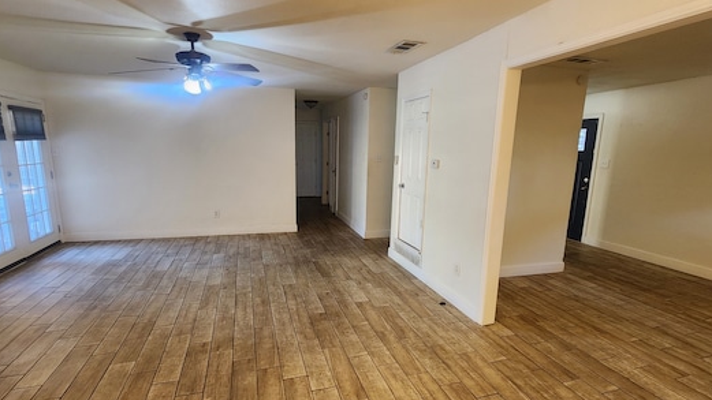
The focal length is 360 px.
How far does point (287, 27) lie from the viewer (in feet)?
9.37

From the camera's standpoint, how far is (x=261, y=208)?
20.2ft

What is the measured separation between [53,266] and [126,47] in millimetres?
2818

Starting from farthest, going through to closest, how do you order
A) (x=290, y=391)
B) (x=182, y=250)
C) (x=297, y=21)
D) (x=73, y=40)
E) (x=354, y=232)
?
1. (x=354, y=232)
2. (x=182, y=250)
3. (x=73, y=40)
4. (x=297, y=21)
5. (x=290, y=391)

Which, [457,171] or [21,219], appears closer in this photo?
[457,171]

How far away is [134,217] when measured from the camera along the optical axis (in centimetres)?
564

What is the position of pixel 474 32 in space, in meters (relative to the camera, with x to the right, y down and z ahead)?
(0.97, -1.36, 2.98)

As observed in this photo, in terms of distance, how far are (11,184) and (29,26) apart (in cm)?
270

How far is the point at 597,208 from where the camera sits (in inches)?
219

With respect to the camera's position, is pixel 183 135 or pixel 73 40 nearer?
pixel 73 40

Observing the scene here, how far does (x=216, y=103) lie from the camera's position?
5735 millimetres

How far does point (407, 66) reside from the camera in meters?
4.23

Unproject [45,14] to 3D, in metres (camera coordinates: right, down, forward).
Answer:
(-2.20, -1.31, 2.64)

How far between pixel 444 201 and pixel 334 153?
457cm

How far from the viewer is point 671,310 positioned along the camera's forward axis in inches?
134

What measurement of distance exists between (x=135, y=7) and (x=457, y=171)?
9.25 ft

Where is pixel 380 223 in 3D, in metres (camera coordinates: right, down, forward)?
(0.41, 0.39, 5.99)

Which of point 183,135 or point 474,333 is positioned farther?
point 183,135

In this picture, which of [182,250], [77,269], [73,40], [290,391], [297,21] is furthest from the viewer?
[182,250]

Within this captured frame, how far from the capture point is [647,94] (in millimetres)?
4946

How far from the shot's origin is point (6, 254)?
4.19 metres

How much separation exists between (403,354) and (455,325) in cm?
67

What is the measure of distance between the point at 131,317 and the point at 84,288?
1050mm
